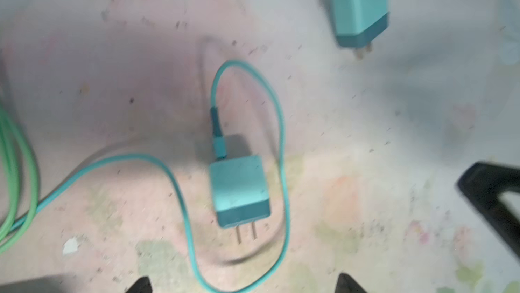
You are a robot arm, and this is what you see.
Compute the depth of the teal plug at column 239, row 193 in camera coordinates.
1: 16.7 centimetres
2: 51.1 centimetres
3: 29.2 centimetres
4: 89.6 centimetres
1
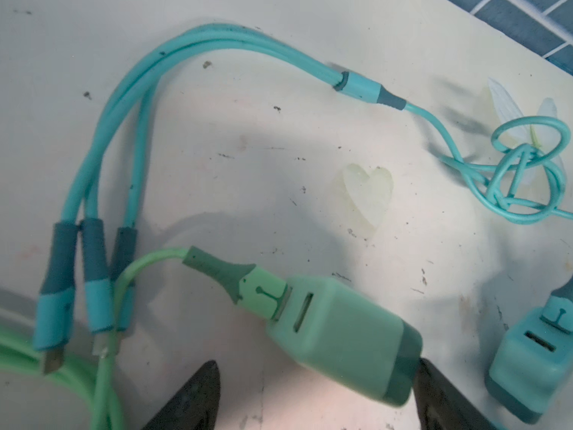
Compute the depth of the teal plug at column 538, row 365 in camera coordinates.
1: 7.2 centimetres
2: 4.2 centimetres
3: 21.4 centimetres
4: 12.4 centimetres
4
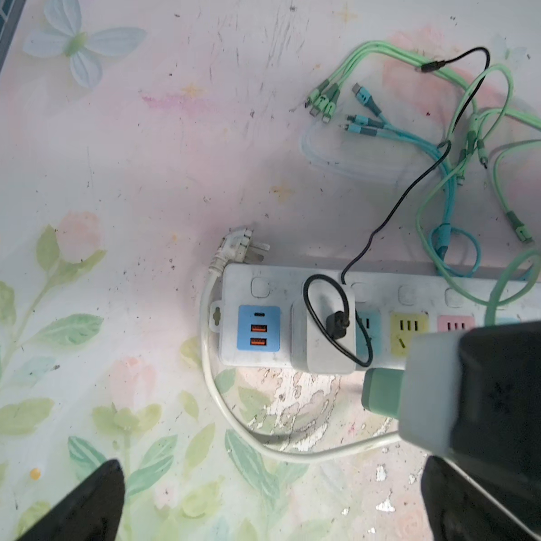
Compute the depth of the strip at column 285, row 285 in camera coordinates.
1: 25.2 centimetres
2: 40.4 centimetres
1
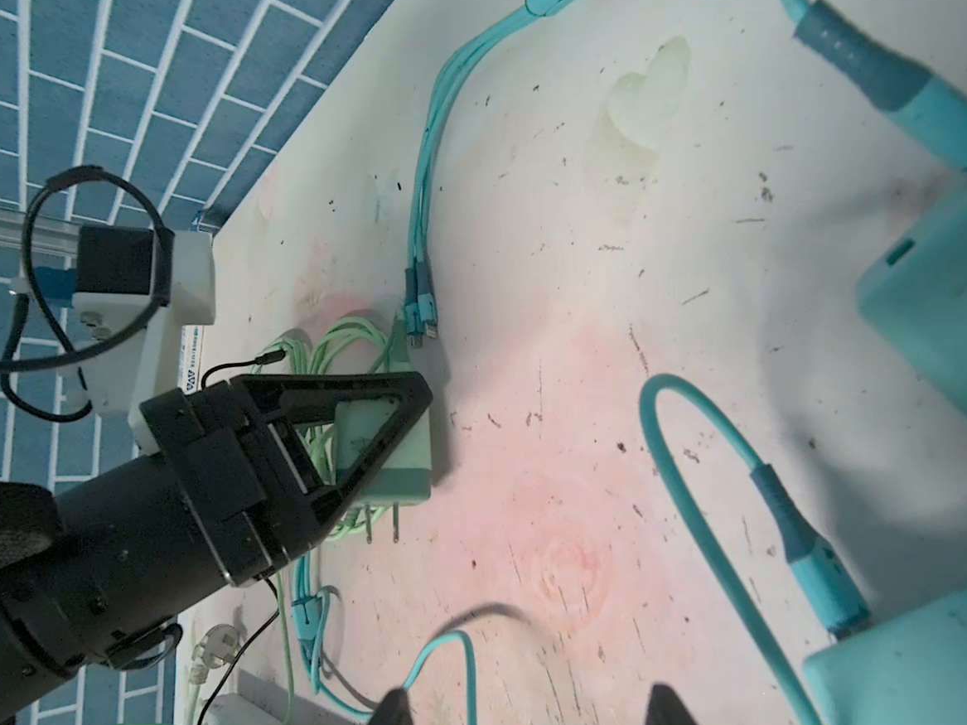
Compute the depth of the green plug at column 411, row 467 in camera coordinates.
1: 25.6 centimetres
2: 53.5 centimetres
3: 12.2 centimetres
1
